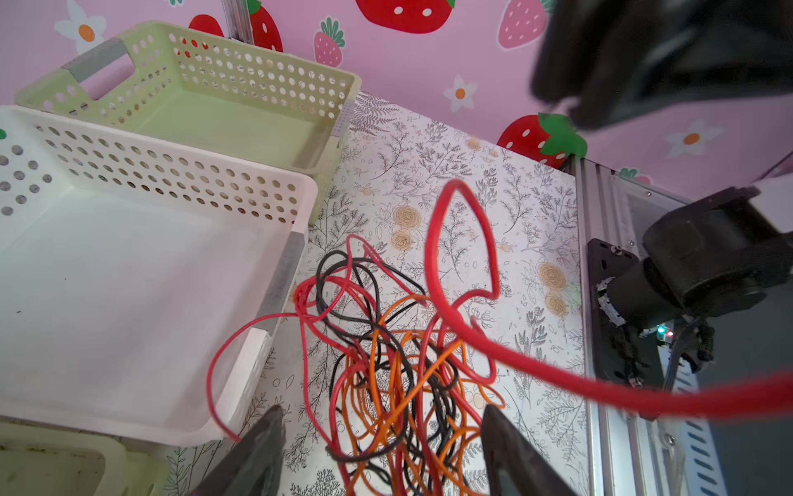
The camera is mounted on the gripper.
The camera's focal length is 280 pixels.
[request] Horizontal and vertical move so the jaws point at the floral table cover at (403, 153)?
[1] right: 3.6 centimeters / up: 3.1 centimeters
[2] right: 3.6 centimeters / down: 3.1 centimeters
[3] left: 3.6 centimeters / down: 3.1 centimeters
[4] left: 3.6 centimeters / up: 3.1 centimeters
[reply] 1
[request] How far should I advance the hand so its fingertips are level with the floral table cover at (403, 153)?
[1] 20.2 centimeters
[2] 82.8 centimeters
[3] 10.0 centimeters
[4] 40.9 centimeters
[reply] 4
[request] left or right for the white basket at (153, 234)
[1] left
[2] right
[reply] 1
[request] Distance from the jaw tips to the white basket at (153, 234) along the approach axis?
[1] 42.3 centimeters
[2] 21.6 centimeters
[3] 82.8 centimeters
[reply] 2
